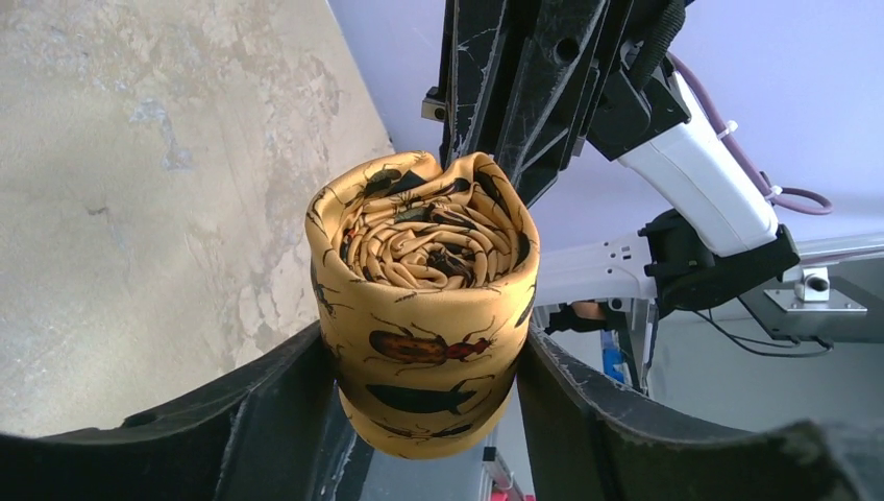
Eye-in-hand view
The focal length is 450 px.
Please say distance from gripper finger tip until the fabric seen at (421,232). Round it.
4 centimeters.
